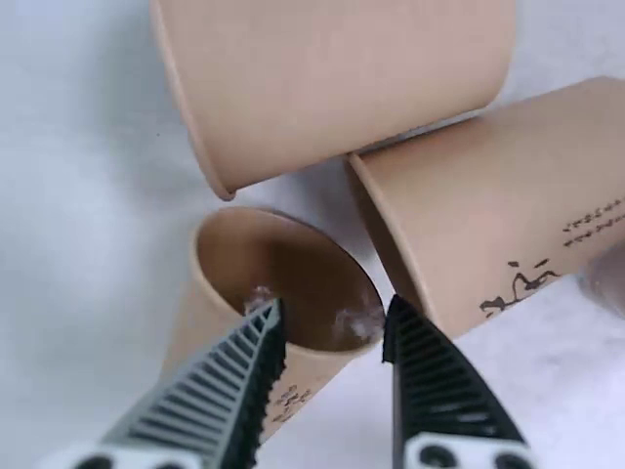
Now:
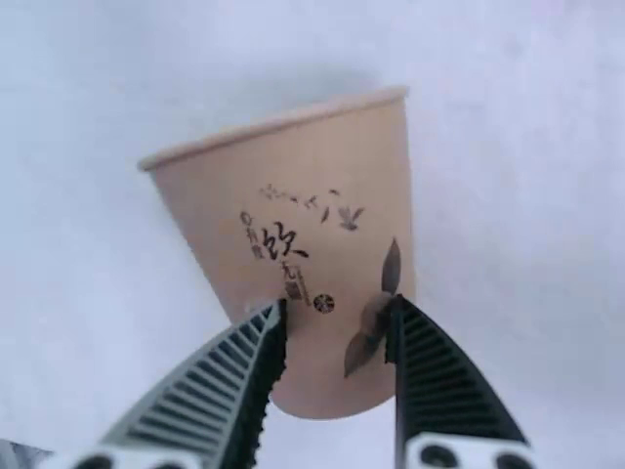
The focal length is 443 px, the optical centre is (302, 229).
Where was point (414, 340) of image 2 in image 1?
on the gripper
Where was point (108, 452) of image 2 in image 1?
on the gripper
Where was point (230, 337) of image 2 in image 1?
on the gripper
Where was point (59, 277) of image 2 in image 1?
out of view
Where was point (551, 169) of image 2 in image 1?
hidden
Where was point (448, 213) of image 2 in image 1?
hidden
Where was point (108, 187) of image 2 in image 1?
out of view
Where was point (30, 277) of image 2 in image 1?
out of view
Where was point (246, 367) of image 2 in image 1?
on the gripper
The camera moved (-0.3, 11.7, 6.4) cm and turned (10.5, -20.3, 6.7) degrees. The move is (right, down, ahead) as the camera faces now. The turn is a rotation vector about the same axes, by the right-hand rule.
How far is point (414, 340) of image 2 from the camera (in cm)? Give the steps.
In image 1: it moves with the camera, so can't triangulate
Depth by eye ≈ 11.3 cm
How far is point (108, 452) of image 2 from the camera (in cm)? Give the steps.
In image 1: it moves with the camera, so can't triangulate
Depth by eye ≈ 7.9 cm
